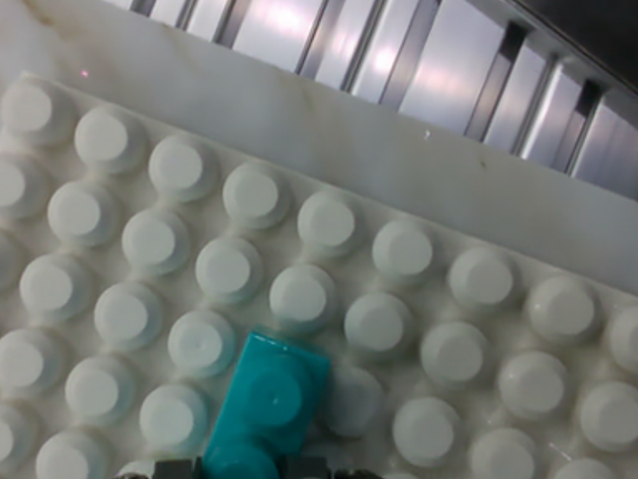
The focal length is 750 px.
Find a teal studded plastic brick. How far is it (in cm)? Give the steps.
Location: (279, 371)
Endpoints: (222, 409), (303, 439)
Apparent span = √((303 − 222)² + (439 − 409)²) = 86 px
Real span ≈ 2.6 cm
Depth = focal length × real span ÷ apparent span = 750 × 2.6 ÷ 86 = 22.7 cm
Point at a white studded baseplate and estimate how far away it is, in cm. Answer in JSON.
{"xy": [545, 401], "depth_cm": 29.5}
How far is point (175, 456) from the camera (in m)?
0.304
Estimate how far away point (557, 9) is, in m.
0.327
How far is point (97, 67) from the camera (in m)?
0.339
